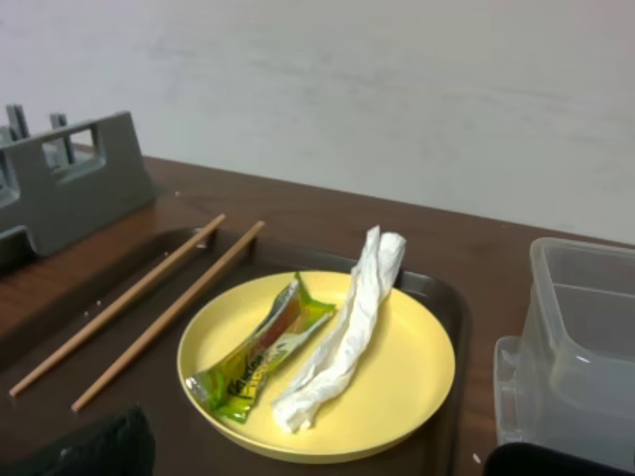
Seen in this image, does the green wrapper at (227, 386) lie right or left of the gripper? left
Across the image, toward the green wrapper at (227, 386), which way does the yellow plate at (395, 395) need to go? Left or right? left
